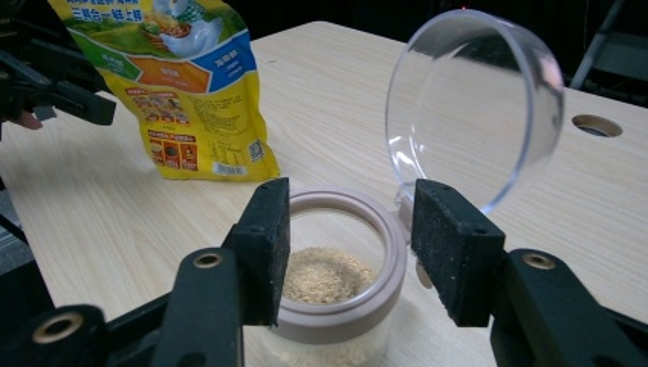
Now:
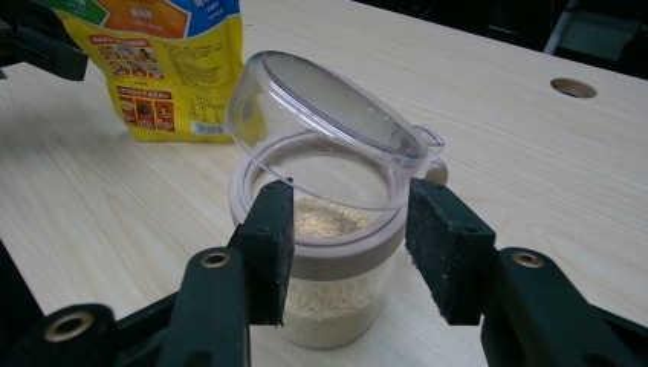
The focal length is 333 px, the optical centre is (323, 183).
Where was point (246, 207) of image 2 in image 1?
hidden
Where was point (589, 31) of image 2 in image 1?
[625, 53]
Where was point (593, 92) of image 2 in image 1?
[618, 130]
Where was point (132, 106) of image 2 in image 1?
[160, 147]
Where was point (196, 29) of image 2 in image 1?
[217, 85]
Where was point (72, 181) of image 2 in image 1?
[104, 217]
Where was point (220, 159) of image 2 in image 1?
[238, 198]
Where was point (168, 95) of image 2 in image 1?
[193, 139]
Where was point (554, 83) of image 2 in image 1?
[576, 119]
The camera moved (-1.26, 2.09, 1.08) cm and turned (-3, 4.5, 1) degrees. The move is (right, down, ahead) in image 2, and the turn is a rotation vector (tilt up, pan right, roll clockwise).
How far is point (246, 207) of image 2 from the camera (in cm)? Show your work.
Same point in image 1: hidden, so can't triangulate
Estimated depth ≈ 11.5 cm
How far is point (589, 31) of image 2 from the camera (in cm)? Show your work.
Same point in image 1: (625, 53)
Lens distortion: small
With the camera's turn undone = (625, 53) rotated by (3, -4.5, -1) degrees = (584, 37)
Disparity in y = 37 - 31 = 6 px, too small to triangulate
Estimated depth ≈ 137.3 cm
